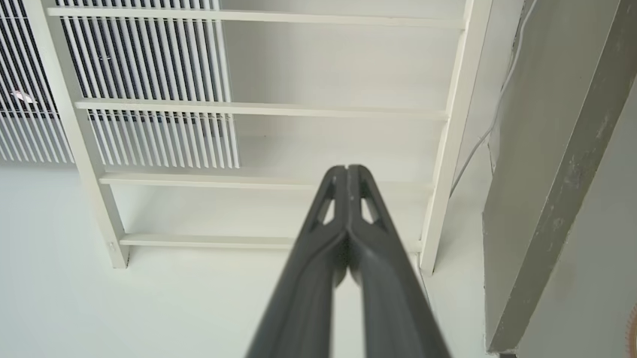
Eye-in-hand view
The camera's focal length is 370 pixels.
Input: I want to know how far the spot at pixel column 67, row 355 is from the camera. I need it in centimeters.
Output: 98 centimeters
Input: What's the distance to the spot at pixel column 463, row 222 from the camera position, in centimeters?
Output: 104 centimeters
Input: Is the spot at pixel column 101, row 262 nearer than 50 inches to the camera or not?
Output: yes
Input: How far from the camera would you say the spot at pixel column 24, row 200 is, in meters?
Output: 1.07 meters
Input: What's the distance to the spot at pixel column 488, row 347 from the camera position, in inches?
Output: 39 inches
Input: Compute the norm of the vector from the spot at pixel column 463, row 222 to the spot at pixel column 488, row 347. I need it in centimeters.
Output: 33 centimeters
